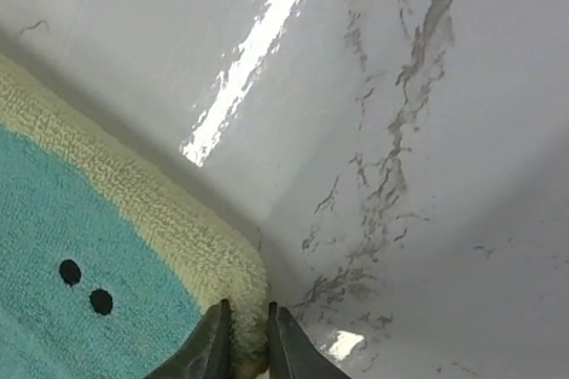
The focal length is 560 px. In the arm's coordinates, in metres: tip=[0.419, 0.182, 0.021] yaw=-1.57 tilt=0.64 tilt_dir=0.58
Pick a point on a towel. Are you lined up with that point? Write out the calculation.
Towel: pixel (3, 264)
Going straight down, the gripper lands at: (247, 322)
Gap right in the image ≈ -0.086 m
Gap up in the image ≈ 0.003 m
Image right, in the arm's axes = (cos(yaw), sin(yaw)) = (cos(-1.57), sin(-1.57)) = (0.001, -1.000)
Image up, in the arm's axes = (-sin(yaw), cos(yaw)) = (1.000, 0.001)
Move = gap right * image right + gap up * image up = -0.086 * (0.001, -1.000) + 0.003 * (1.000, 0.001) = (0.003, 0.086) m
New position = tip + move = (0.419, 0.182) + (0.003, 0.086) = (0.422, 0.268) m
Length of the move = sqrt(0.003^2 + 0.086^2) = 0.086 m
Lined up (within 0.02 m)? 0.086 >= 0.02, so no
